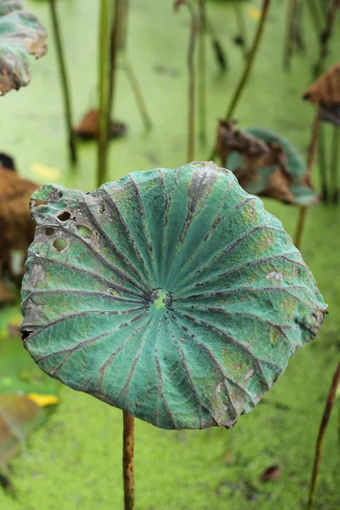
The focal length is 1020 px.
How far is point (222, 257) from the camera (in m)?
1.24
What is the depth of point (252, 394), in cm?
118.0
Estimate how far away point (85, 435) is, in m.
1.70
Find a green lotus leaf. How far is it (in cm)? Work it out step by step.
Position in the image: (167, 295)
Edge pixels: (29, 262), (314, 331)
Apparent span = sqrt((314 - 29)**2 + (331 - 262)**2) = 293 px
Physical span ~ 35.0 cm
Depth = focal length * physical span / apparent span = 1020 * 35.0 / 293 = 121.8 cm
